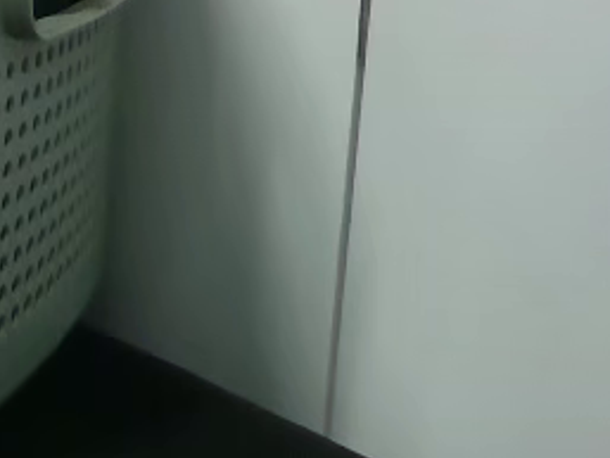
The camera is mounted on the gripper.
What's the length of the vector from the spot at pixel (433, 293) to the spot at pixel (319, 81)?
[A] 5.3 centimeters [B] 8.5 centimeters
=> B
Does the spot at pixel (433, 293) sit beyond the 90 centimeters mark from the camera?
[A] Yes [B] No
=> B
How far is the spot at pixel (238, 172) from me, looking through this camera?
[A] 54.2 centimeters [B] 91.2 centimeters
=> A
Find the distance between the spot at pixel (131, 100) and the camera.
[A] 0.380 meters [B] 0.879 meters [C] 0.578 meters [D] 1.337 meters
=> C
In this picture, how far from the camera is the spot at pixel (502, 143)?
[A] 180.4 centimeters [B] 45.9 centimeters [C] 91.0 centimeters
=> B
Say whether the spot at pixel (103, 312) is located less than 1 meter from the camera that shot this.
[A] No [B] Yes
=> B
